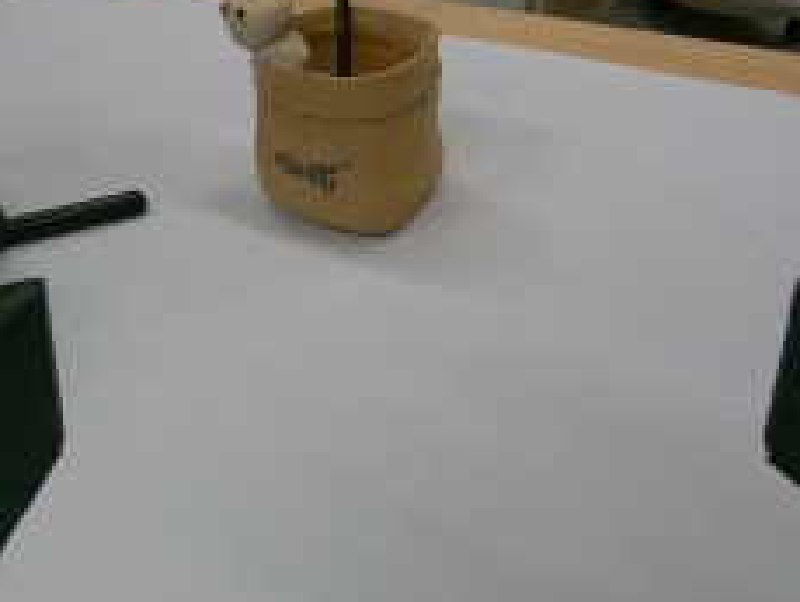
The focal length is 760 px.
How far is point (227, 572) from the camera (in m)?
0.217
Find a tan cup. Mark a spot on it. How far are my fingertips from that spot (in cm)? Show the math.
Where the fingertips would meet: pixel (402, 300), depth ≈ 11.2 cm
Tan cup: pixel (346, 127), depth ≈ 29.6 cm
Ahead = object depth − fingertip depth = 29.6 − 11.2 = 18.4 cm
Right of the fingertips ≈ -0.8 cm
Down from the fingertips ≈ -5.7 cm
Straight-line distance = √(ahead² + right² + down²) = √(18.4² + (-0.8)² + (-5.7)²) = 19.3 cm
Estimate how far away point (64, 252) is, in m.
0.346
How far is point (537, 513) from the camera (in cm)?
22.1
